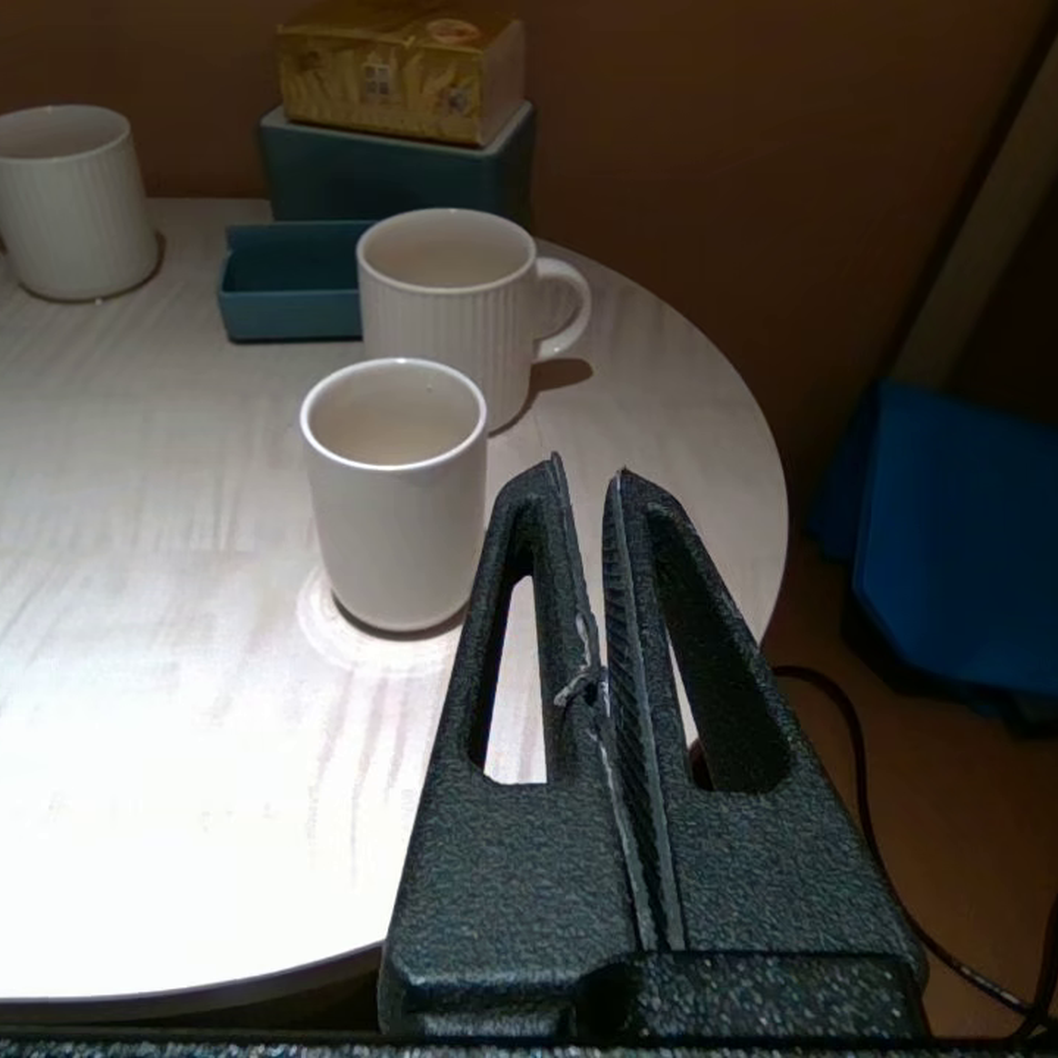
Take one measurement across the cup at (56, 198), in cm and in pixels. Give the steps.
True size ≈ 12.8 cm
Edges: (35, 108), (80, 300)
Apparent size = √((80 - 35)² + (300 - 108)²) = 197 px
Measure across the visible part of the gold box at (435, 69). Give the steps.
True size ≈ 15.2 cm
Edges: (278, 51), (522, 80)
Apparent size = √((522 - 278)² + (80 - 51)²) = 246 px
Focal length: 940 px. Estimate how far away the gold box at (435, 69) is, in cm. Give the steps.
Distance = focal length × true size / apparent size = 940 × 15.2 / 246 = 58.1 cm
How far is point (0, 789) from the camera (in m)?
0.350
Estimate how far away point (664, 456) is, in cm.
49.1
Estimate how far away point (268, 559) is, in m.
0.444
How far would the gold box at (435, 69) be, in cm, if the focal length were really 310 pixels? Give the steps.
Distance = focal length × true size / apparent size = 310 × 15.2 / 246 = 19.2 cm
